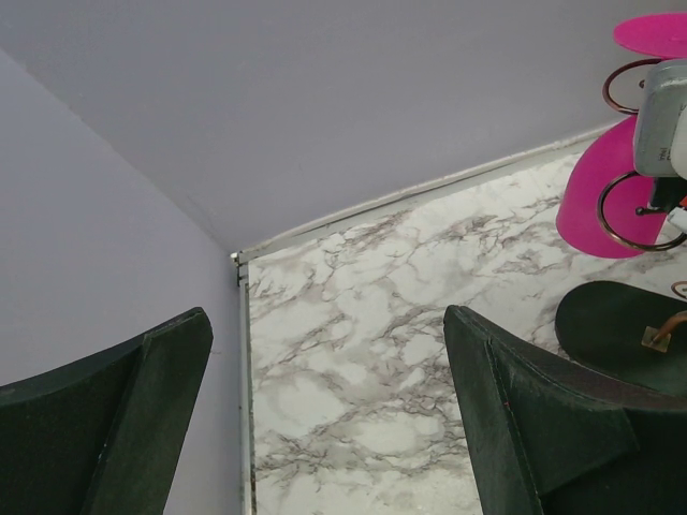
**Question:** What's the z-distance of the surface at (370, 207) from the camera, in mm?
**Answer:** roughly 754 millimetres

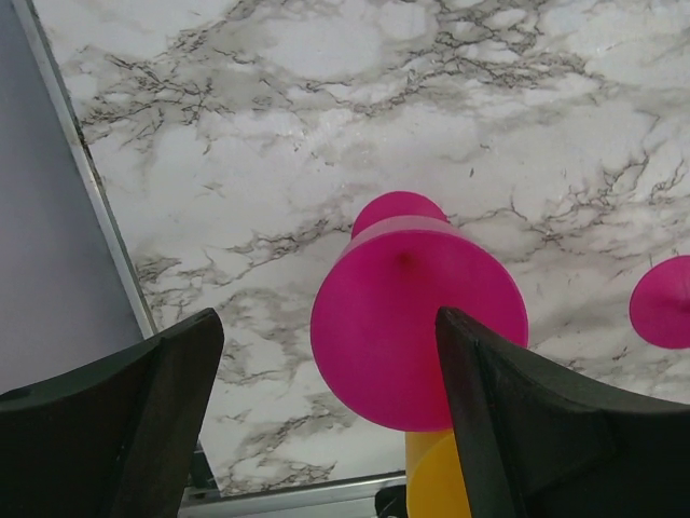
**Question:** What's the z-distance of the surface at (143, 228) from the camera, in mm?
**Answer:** roughly 331 millimetres

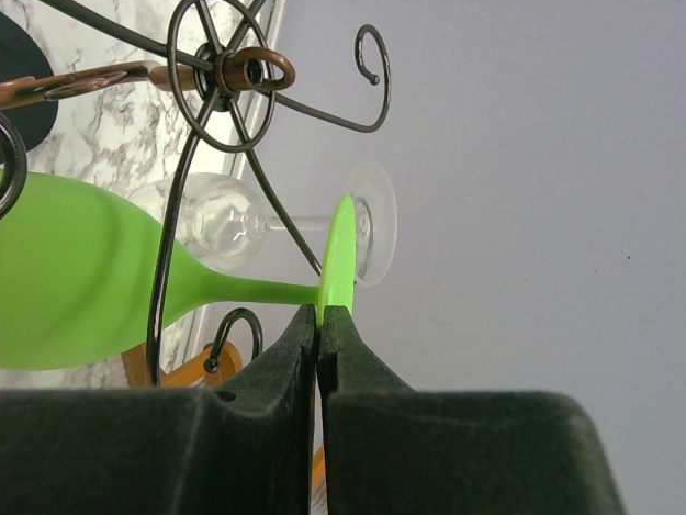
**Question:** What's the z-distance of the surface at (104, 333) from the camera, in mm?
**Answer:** roughly 150 millimetres

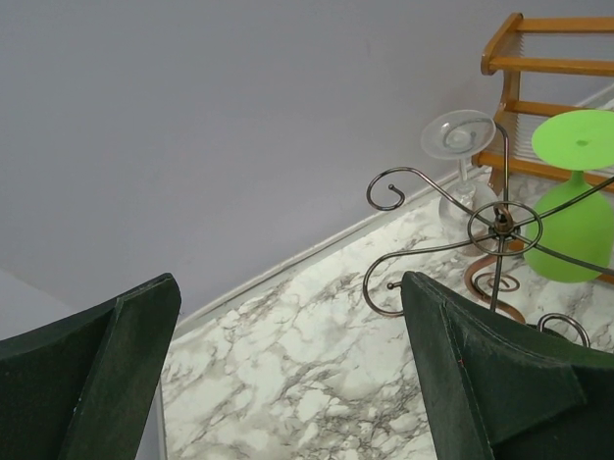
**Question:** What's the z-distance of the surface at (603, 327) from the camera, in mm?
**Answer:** roughly 524 millimetres

